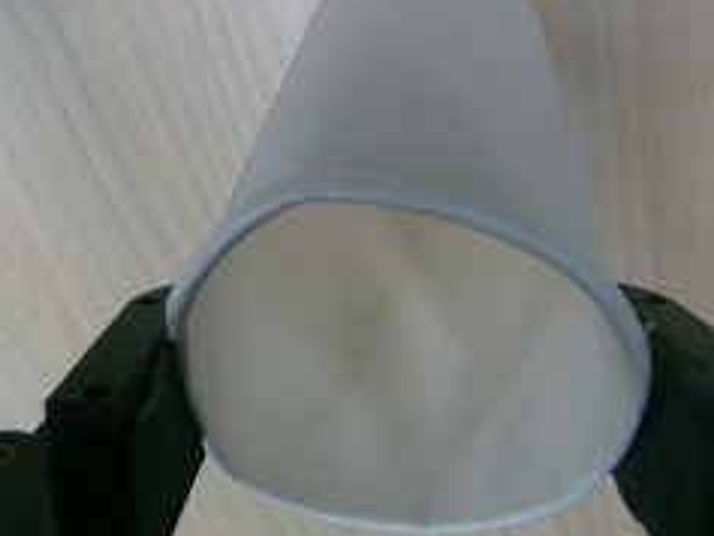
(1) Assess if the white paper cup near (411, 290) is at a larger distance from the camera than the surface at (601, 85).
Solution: No
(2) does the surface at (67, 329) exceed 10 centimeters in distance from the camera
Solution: Yes
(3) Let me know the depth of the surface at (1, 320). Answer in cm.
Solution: Looks like 27.9 centimeters.
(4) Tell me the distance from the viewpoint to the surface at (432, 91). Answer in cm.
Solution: The depth is 7.6 centimeters.
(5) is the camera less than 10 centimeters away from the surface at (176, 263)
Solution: No
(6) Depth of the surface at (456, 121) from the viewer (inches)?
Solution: I'd say 2.8 inches.
